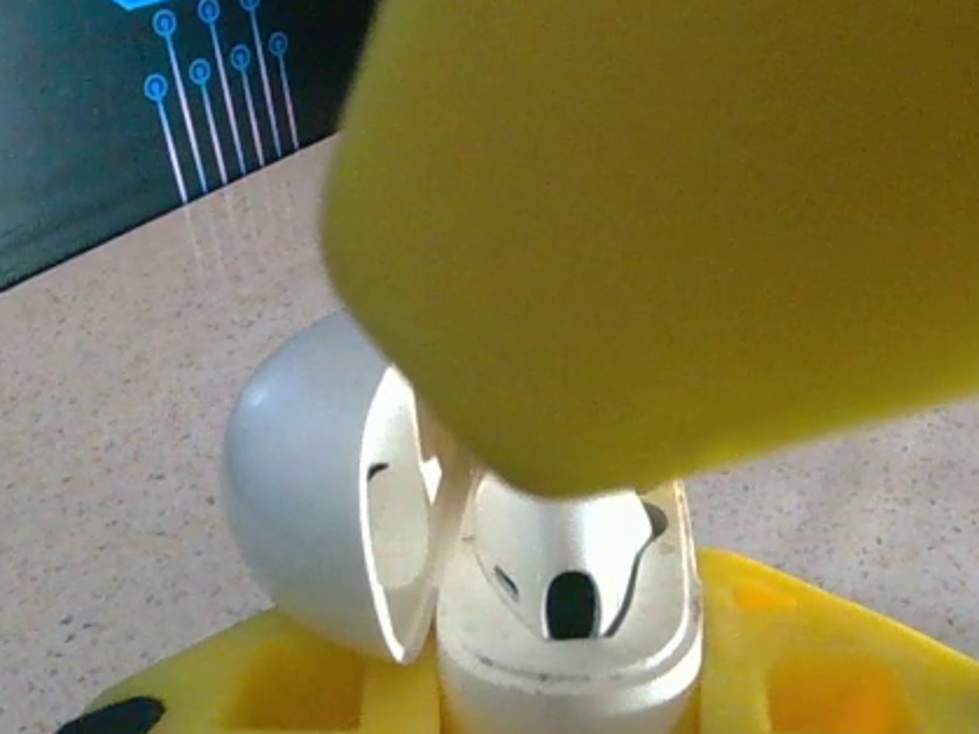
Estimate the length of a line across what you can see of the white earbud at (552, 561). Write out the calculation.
Real size ≈ 1.2 cm
Opposite edges: (475, 552), (633, 571)
Size in the image = sqrt((633 - 475)^2 + (571 - 552)^2) = 159 px
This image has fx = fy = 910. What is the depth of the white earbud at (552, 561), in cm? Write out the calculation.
Depth = focal length * real size / size in the image = 910 * 1.2 / 159 = 6.9 cm
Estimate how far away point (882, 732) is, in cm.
6.5
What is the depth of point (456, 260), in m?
0.031
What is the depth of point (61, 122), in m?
0.562
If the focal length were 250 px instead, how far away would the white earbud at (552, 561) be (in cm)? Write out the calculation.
Depth = focal length * real size / size in the image = 250 * 1.2 / 159 = 1.9 cm
